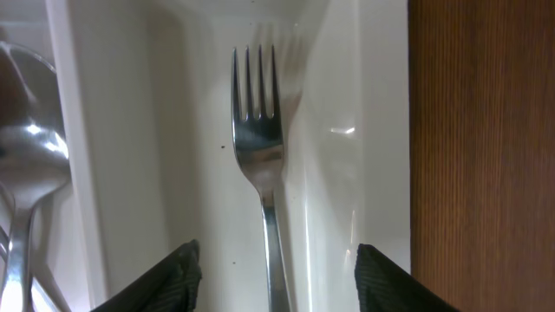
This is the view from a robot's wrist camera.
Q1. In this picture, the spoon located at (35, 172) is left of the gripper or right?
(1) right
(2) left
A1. (2) left

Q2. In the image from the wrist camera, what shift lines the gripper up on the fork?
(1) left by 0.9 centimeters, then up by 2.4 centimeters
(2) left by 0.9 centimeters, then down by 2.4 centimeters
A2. (1) left by 0.9 centimeters, then up by 2.4 centimeters

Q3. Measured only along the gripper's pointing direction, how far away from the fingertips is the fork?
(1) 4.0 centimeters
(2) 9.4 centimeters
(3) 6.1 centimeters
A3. (3) 6.1 centimeters

